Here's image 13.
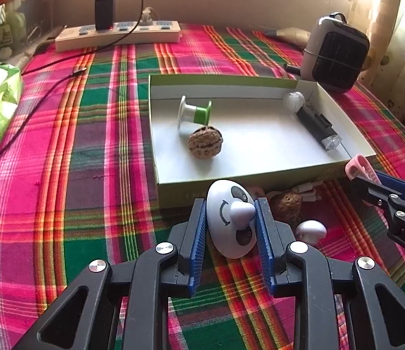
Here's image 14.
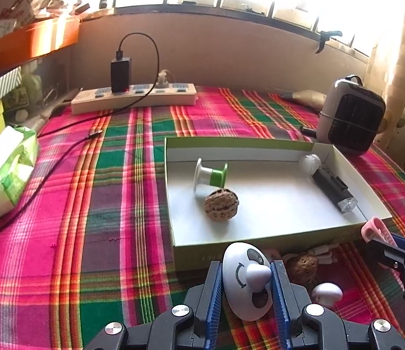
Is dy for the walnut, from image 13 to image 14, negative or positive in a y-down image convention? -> positive
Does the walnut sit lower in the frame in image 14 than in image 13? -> yes
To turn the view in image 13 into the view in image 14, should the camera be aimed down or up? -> up
